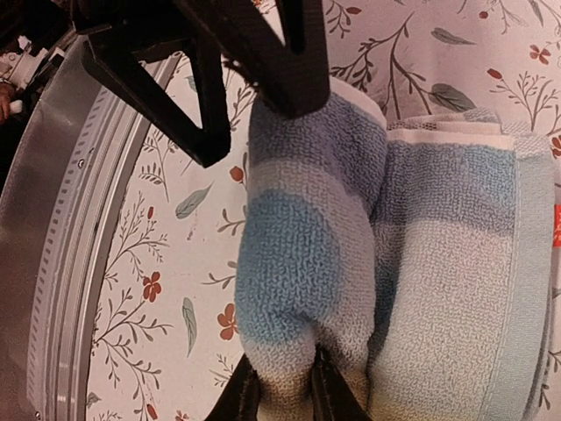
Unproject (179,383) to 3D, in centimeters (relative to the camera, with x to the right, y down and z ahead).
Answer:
(-5.6, 9.6, 13.9)

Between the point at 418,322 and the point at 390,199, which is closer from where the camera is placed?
the point at 418,322

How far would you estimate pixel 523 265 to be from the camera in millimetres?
73

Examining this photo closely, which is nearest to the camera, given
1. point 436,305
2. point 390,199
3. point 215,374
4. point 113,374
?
point 436,305

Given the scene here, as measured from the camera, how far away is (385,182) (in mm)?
113

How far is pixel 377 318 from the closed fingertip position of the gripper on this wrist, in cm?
3.6

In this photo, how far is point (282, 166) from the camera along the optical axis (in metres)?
0.09

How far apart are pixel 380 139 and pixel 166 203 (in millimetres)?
136

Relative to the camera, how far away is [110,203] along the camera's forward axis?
0.21m

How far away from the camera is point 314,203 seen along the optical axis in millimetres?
82

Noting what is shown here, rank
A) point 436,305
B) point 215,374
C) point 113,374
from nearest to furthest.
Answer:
point 436,305 < point 215,374 < point 113,374

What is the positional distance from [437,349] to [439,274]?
25 mm

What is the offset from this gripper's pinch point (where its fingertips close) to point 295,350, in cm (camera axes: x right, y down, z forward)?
(0.2, -1.4, -1.9)

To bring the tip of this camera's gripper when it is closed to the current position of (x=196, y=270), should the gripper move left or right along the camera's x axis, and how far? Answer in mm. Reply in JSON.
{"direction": "left", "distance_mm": 47}

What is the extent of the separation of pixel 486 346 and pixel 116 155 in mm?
274

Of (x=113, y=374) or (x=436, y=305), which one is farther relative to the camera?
(x=113, y=374)

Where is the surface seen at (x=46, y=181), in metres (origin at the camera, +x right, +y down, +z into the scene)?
(-0.299, -0.034, 0.299)

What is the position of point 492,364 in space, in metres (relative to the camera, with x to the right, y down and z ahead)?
(0.066, 0.048, 0.068)

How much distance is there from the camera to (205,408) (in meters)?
0.13

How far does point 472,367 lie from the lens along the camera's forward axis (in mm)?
71

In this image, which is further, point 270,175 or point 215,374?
point 215,374

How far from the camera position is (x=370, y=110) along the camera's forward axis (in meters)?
0.10

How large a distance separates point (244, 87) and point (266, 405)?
17.5 centimetres

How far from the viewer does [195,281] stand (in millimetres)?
153

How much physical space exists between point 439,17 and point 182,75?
19.4cm

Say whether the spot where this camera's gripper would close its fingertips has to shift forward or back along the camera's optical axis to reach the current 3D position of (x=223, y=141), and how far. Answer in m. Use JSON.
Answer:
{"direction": "forward", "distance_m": 0.031}

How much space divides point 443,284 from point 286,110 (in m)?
0.07
